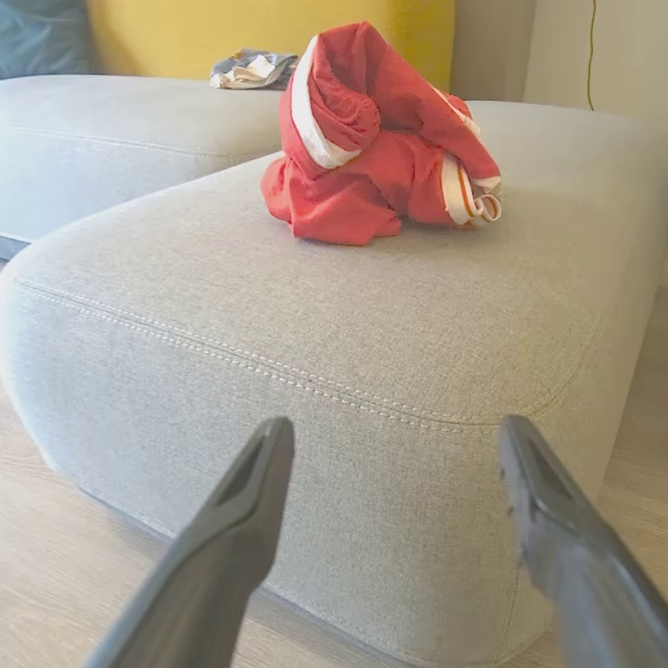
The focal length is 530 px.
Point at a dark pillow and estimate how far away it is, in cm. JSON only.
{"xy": [22, 39], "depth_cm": 128.6}
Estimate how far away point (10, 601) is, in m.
0.558
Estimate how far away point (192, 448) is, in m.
0.396
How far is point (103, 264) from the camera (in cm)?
43.7
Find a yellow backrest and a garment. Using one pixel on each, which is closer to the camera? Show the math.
Yellow backrest: at (165, 39), depth ~ 128.6 cm
Garment: at (388, 161), depth ~ 40.8 cm
Depths: 40.8 < 128.6
Closer to the camera: garment
